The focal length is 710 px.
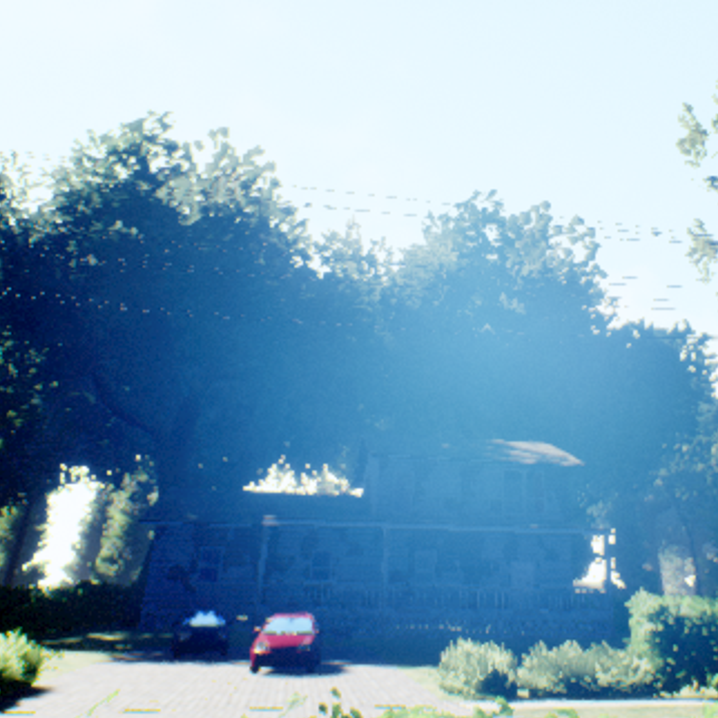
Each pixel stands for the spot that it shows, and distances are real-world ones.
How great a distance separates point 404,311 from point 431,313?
211 inches

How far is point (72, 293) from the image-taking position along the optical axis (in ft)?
166

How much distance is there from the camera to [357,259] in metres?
69.5

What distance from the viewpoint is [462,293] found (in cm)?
6468

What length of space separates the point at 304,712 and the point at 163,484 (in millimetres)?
45207

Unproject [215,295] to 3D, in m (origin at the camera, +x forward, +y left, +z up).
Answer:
(52.29, 9.64, 4.75)

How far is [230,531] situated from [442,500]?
33.6ft

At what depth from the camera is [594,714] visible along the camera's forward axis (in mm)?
14765

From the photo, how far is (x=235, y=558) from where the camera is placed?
36.3m

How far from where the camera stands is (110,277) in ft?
160

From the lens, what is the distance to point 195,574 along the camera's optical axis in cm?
3599

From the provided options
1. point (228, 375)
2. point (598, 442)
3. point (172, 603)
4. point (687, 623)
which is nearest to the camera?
point (687, 623)

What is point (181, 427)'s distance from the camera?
55.3 meters

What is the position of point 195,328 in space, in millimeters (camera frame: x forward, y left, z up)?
(54166, 11269, 2503)

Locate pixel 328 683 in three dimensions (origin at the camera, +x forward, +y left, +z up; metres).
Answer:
(21.54, 0.58, -8.80)

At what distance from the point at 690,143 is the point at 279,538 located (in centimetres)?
2627

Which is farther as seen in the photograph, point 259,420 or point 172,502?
point 259,420

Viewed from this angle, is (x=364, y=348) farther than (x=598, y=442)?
No

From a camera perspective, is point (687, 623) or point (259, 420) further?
point (259, 420)

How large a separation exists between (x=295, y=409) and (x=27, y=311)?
61.2 feet

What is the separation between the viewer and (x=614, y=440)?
68.6m

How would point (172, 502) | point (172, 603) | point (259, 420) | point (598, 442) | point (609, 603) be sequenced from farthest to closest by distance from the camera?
point (598, 442) → point (259, 420) → point (172, 502) → point (172, 603) → point (609, 603)

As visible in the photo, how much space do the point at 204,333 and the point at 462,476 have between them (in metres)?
21.1
